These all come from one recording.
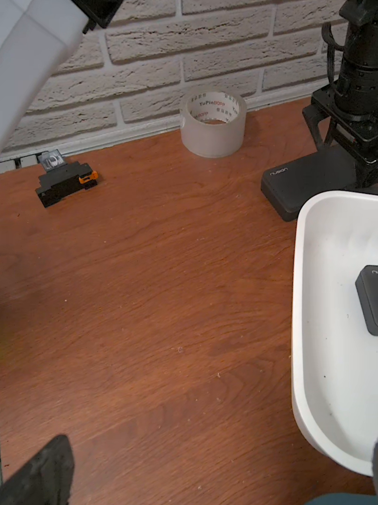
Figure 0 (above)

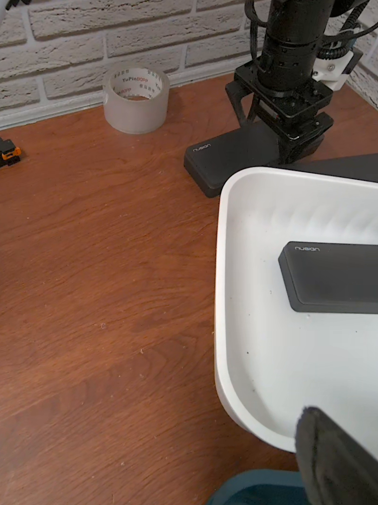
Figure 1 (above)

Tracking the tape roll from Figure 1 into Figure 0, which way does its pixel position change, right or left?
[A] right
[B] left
A
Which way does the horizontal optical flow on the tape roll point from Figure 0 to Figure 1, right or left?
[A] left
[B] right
A
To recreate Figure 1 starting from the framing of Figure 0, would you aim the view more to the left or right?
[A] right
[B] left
A
